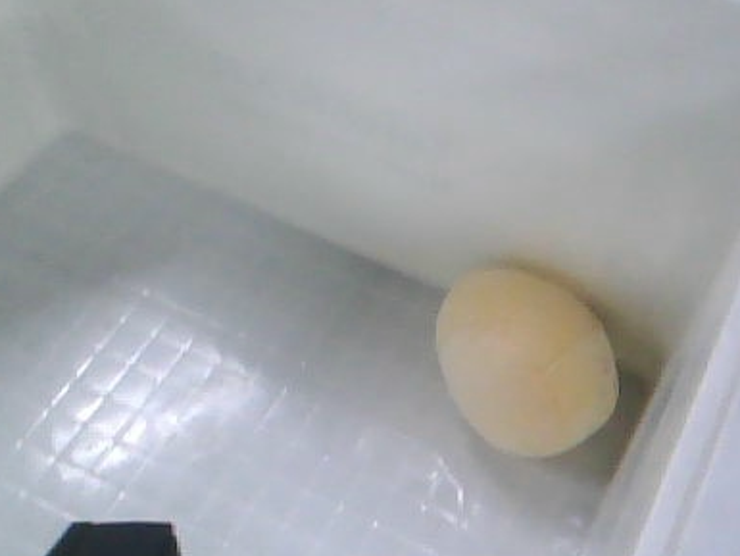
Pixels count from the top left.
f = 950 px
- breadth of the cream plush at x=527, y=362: 2.8 inches
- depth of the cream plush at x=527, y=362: 14.1 inches
